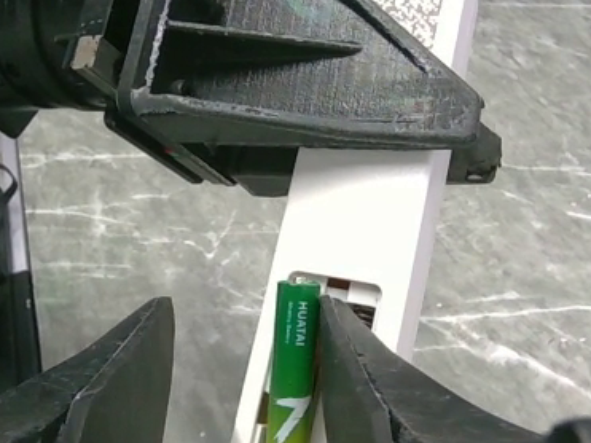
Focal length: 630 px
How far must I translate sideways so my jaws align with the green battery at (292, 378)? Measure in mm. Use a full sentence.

Measured sideways from the fingers, the position of the green battery at (292, 378) is 11 mm to the right.

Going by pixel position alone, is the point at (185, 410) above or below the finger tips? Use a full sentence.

The point at (185, 410) appears below the finger tips in the 2D image.

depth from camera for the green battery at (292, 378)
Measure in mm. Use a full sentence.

From the lens, the green battery at (292, 378) is about 142 mm away.

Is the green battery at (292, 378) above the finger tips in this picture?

No.

